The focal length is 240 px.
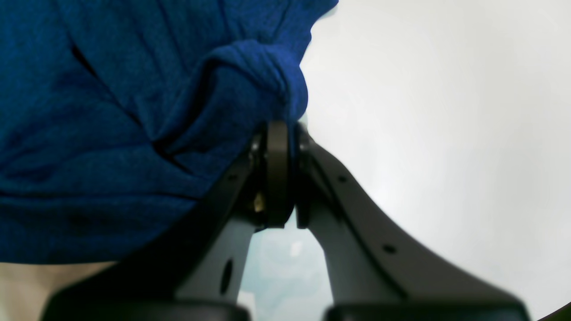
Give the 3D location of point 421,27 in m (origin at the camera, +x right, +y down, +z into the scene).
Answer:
(0.074, -0.073, 0.133)

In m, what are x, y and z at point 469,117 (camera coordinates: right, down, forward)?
(0.107, -0.025, 0.142)

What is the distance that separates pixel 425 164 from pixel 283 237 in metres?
0.096

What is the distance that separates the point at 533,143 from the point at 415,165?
0.074 m

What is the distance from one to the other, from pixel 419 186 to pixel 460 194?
27 millimetres

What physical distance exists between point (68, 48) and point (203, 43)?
66mm

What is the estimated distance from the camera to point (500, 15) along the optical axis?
132 millimetres

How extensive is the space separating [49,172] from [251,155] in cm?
11.3

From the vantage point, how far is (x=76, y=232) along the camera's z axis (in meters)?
0.130

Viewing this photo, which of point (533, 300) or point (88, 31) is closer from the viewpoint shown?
point (88, 31)

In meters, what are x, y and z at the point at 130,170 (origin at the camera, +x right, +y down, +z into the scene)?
(-0.081, 0.005, 0.126)

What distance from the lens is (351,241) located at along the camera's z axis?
6.2cm

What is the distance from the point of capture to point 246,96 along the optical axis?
0.119 metres

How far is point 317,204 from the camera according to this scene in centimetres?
8.4

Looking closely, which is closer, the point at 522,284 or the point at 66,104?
the point at 66,104

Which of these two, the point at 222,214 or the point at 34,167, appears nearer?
the point at 222,214

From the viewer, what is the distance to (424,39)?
13.4 cm

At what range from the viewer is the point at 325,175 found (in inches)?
3.24

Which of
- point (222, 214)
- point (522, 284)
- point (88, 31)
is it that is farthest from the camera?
point (522, 284)

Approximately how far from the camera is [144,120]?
0.124 metres

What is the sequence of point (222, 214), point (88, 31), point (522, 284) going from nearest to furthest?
point (222, 214) < point (88, 31) < point (522, 284)

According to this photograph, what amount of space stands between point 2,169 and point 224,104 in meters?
0.119

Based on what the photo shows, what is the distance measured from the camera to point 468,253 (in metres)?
0.158
